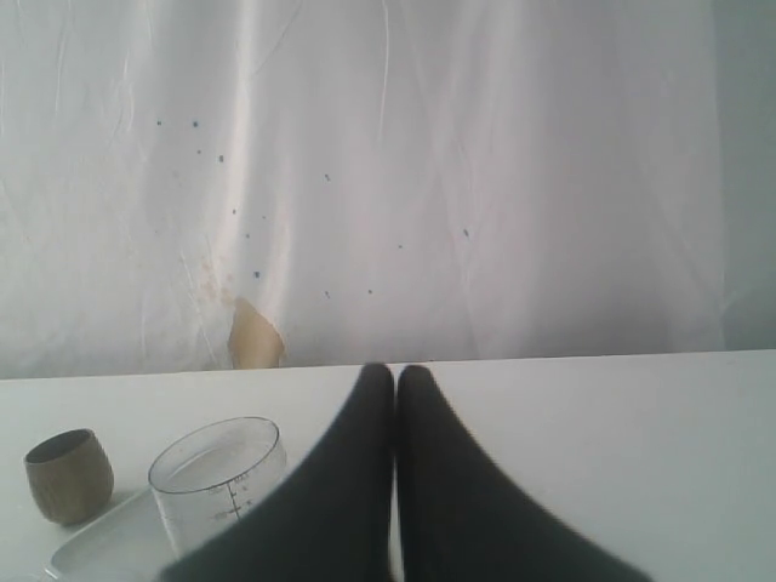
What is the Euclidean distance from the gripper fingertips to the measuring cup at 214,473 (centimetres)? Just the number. 39.7
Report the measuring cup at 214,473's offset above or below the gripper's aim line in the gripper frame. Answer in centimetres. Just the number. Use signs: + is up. -24.3
